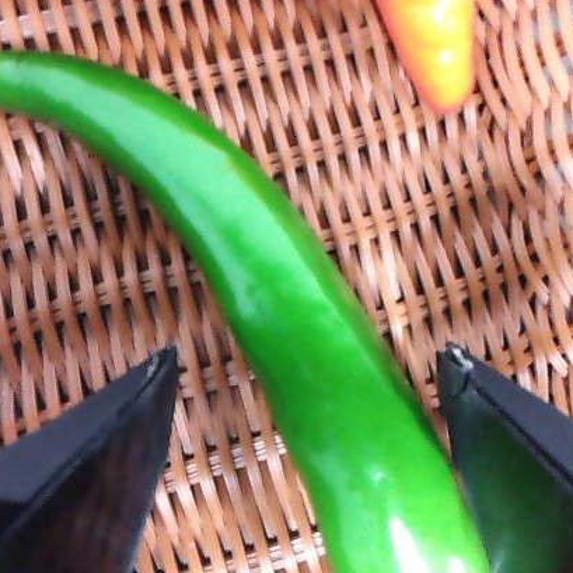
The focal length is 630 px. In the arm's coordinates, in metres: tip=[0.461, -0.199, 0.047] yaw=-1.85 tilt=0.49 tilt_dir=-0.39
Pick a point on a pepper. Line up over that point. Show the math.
Pepper: pixel (391, 510)
Going straight down, the gripper lands at: (309, 366)
Gap right in the picture ≈ 0.013 m
Gap up in the picture ≈ -0.023 m
Picture right, in the arm's axes = (cos(yaw), sin(yaw)) = (cos(-1.85), sin(-1.85)) = (-0.276, -0.961)
Picture up, in the arm's axes = (-sin(yaw), cos(yaw)) = (0.961, -0.276)
Move = gap right * picture right + gap up * picture up = 0.013 * (-0.276, -0.961) + (-0.023) * (0.961, -0.276) = (-0.026, -0.006) m
New position = tip + move = (0.461, -0.199) + (-0.026, -0.006) = (0.435, -0.205) m
Length of the move = sqrt((-0.026)^2 + (-0.006)^2) = 0.027 m
Lined up already (within 0.02 m)? 0.027 >= 0.02, so no
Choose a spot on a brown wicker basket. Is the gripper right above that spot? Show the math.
Brown wicker basket: pixel (554, 229)
Going straight down, the gripper lands at: (309, 366)
Gap right in the picture ≈ 0.057 m
Gap up in the picture ≈ 0.030 m
Picture right, in the arm's axes = (cos(yaw), sin(yaw)) = (cos(-1.85), sin(-1.85)) = (-0.276, -0.961)
Picture up, in the arm's axes = (-sin(yaw), cos(yaw)) = (0.961, -0.276)
Move = gap right * picture right + gap up * picture up = 0.057 * (-0.276, -0.961) + 0.030 * (0.961, -0.276) = (0.013, -0.063) m
New position = tip + move = (0.461, -0.199) + (0.013, -0.063) = (0.474, -0.262) m
Length of the move = sqrt(0.013^2 + (-0.063)^2) = 0.064 m
Lined up (within 0.02 m)? 0.064 >= 0.02, so no
